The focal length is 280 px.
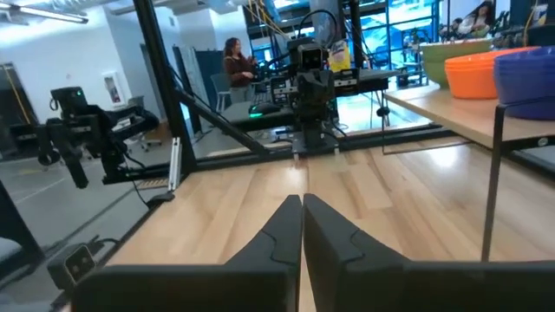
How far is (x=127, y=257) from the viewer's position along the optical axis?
0.460 m

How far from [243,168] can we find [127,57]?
4.248 metres

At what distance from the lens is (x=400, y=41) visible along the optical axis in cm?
385.1

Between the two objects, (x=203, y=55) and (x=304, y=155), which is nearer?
(x=304, y=155)

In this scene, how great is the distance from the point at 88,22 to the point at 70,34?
0.892 ft

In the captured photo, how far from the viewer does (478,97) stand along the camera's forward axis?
1.384 ft

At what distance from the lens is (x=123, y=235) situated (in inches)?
20.80

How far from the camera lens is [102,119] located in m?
0.737

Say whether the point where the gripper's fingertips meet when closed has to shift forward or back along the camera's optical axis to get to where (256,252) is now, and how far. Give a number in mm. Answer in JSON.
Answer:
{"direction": "back", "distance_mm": 45}

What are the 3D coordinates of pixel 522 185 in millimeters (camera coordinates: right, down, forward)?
(396, 42, 454)

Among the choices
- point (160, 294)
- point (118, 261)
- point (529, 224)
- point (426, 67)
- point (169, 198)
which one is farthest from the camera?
point (169, 198)

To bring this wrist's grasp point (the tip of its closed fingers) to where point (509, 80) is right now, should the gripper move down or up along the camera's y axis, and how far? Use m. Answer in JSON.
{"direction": "up", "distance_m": 0.102}

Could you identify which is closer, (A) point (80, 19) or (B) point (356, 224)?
(B) point (356, 224)

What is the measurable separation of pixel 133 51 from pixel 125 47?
122 mm

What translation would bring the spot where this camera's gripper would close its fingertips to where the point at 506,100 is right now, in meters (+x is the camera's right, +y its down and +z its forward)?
(0.242, -0.084, 0.202)

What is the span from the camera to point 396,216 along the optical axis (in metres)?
0.437

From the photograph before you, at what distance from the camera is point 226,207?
0.564 meters

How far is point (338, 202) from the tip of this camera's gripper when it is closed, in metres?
0.414

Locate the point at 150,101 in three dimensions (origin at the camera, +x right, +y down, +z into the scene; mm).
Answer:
(-1945, -893, 4391)

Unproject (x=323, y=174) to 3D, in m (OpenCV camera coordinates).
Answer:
(0.103, 0.033, 0.633)

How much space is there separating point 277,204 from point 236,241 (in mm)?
121

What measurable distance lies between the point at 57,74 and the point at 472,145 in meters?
4.718

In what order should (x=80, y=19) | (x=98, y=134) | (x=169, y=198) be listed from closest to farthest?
(x=169, y=198) → (x=98, y=134) → (x=80, y=19)

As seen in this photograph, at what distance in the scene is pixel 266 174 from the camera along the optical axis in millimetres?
688

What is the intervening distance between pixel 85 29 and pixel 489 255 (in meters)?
4.912

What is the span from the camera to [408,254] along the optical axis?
1.172 feet

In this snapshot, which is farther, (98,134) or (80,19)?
(80,19)
